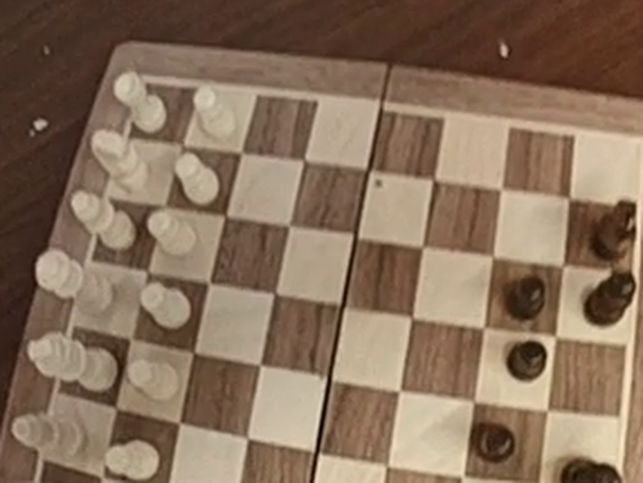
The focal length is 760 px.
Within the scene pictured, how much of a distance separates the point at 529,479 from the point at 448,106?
0.545 ft

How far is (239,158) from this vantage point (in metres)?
0.342

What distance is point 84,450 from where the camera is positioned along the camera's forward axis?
311 millimetres

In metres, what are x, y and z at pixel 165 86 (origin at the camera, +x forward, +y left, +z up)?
(0.361, 0.077, 0.074)

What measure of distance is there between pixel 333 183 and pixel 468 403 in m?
0.111

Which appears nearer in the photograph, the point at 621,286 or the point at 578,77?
the point at 621,286

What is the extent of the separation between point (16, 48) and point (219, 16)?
12.7 centimetres

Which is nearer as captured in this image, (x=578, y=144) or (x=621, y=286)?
(x=621, y=286)

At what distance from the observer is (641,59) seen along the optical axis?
35.4 centimetres

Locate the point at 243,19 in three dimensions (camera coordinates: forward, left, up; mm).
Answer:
(396, 44, 119)

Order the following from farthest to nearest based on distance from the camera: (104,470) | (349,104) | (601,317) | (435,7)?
(435,7), (349,104), (104,470), (601,317)

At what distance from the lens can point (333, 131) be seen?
33.9 centimetres

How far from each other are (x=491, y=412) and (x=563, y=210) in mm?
92

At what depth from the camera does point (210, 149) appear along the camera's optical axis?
0.345m

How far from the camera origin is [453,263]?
0.312m

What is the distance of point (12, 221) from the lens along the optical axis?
0.380 meters

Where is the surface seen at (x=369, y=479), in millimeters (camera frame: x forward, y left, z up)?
(290, -17, -94)

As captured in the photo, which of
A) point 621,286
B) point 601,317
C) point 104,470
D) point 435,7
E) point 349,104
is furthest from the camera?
point 435,7

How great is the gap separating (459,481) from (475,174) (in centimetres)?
13.1

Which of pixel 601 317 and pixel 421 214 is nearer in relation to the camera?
pixel 601 317

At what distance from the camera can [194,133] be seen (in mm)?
349

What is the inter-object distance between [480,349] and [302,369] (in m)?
0.072

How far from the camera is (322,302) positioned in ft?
1.035
